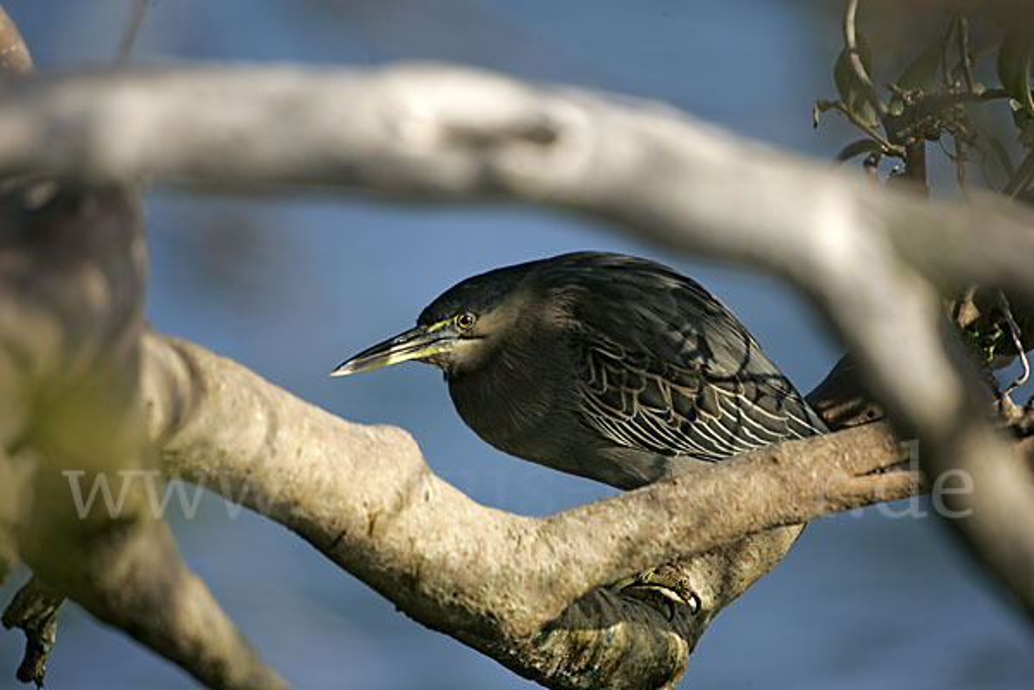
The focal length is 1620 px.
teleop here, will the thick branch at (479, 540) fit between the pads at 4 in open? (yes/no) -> Yes
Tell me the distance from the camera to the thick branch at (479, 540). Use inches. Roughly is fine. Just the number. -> 33
